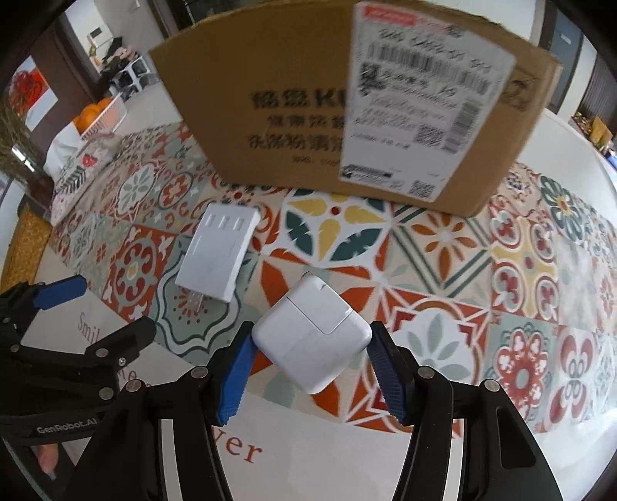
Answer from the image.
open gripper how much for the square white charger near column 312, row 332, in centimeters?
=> Somewhere near 4.3 centimeters.
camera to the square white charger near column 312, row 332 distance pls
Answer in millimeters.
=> Roughly 102 millimeters from the viewpoint.
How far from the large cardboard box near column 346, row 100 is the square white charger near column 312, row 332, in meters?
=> Somewhere around 0.120 meters.
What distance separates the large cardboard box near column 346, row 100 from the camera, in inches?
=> Close to 4.2 inches.
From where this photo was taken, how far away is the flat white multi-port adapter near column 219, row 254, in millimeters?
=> 171 millimeters.
